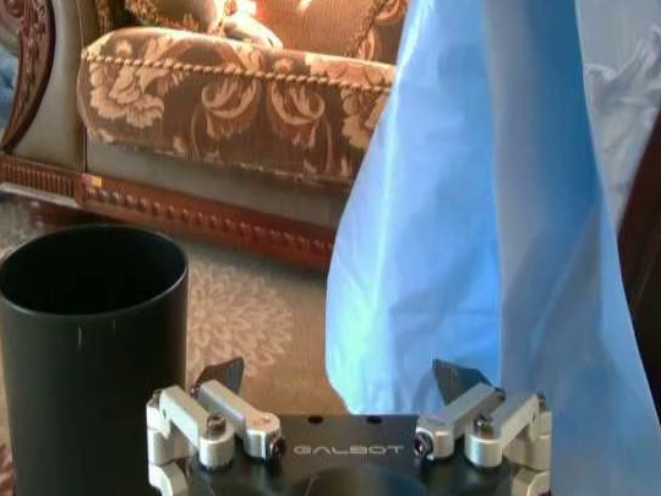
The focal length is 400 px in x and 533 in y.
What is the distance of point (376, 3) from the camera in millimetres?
1434

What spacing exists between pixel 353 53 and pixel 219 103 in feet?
2.332

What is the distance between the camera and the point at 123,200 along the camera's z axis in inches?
41.19

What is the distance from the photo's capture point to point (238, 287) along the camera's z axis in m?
1.070

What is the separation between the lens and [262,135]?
89.8 cm

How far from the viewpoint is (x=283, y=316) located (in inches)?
39.43

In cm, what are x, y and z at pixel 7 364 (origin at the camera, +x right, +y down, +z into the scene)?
(-36.1, 9.8, 42.9)

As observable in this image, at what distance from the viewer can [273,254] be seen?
104.5cm

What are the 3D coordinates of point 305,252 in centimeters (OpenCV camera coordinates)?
(-6.6, 0.9, 103.3)

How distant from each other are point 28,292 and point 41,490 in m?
0.184

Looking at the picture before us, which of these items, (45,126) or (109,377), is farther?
(45,126)

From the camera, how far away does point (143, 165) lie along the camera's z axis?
1.024 m

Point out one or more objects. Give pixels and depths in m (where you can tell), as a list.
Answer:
- trash bin [91, 343]: 0.414 m
- garbage bag [493, 245]

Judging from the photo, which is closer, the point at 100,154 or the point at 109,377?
the point at 109,377

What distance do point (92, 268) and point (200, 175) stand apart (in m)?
0.468

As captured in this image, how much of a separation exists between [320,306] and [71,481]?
66.8cm

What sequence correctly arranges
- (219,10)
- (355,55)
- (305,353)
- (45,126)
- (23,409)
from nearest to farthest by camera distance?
(23,409) → (305,353) → (45,126) → (219,10) → (355,55)

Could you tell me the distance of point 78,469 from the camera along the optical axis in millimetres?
452
